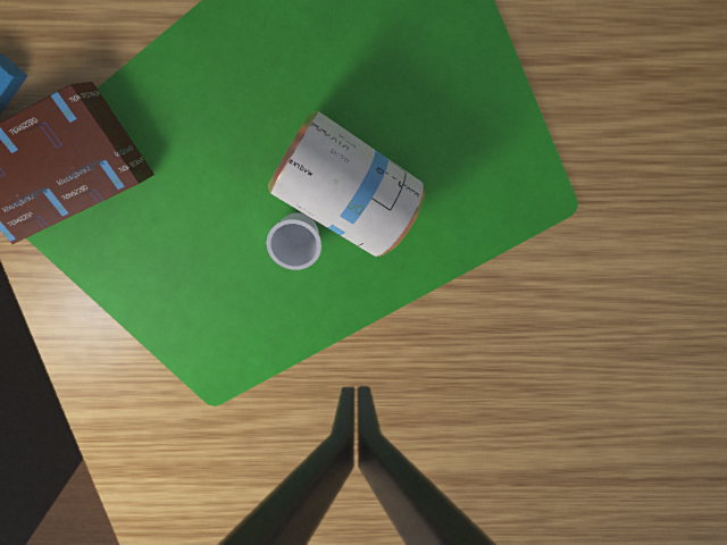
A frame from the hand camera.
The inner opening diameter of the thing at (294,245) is 4.1cm.
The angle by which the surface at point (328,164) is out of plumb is 65 degrees.
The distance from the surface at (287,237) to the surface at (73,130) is 18.9cm.
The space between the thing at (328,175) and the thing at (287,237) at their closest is 0.9cm.
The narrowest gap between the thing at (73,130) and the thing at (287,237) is 11.2cm.
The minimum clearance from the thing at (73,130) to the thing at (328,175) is 10.9cm.
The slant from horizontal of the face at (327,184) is 4 degrees.
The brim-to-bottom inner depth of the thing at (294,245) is 3.3cm.
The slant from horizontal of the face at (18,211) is 0 degrees.
